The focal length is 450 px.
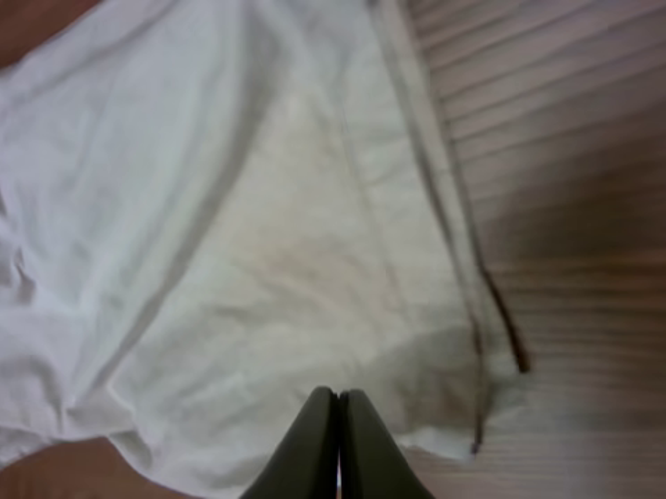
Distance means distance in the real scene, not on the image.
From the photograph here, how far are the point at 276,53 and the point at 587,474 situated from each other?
24.0 centimetres

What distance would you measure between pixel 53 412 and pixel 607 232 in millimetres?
418

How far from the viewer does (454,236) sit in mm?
198

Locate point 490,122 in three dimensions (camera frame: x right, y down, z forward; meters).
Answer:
(0.063, -0.051, 0.179)

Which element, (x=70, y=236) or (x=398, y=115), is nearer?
(x=398, y=115)

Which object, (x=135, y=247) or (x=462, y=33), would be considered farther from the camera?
(x=135, y=247)

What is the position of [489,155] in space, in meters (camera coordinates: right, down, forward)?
(0.064, -0.038, 0.183)

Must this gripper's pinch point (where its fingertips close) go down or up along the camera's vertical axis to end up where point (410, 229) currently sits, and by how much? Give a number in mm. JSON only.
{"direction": "up", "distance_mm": 44}

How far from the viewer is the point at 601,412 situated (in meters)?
0.190

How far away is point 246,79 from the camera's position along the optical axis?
0.728 ft

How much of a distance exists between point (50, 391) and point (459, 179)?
367mm

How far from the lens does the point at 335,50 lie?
0.652 feet

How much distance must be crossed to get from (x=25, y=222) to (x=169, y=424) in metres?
0.180

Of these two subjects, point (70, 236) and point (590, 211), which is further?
point (70, 236)

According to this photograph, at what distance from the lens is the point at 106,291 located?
1.006ft

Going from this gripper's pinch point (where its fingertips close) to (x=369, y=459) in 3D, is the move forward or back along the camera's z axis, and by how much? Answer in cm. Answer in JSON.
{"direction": "back", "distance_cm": 3.2}

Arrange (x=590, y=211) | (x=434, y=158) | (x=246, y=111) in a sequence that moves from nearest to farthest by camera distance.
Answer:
1. (x=590, y=211)
2. (x=434, y=158)
3. (x=246, y=111)

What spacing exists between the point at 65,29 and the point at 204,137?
11.6 centimetres

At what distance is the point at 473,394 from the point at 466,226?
0.082 meters

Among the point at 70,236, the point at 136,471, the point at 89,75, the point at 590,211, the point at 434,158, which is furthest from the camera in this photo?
the point at 136,471

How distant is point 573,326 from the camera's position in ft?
0.610

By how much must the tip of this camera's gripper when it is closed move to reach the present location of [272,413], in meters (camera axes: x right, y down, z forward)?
(-0.038, 0.066, 0.181)

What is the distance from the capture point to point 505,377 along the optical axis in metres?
0.205

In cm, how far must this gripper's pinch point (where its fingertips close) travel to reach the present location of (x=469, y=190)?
12.6

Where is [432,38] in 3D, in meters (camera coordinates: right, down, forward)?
(0.040, -0.085, 0.180)

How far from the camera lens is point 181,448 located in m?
0.317

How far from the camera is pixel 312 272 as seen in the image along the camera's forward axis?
0.235 meters
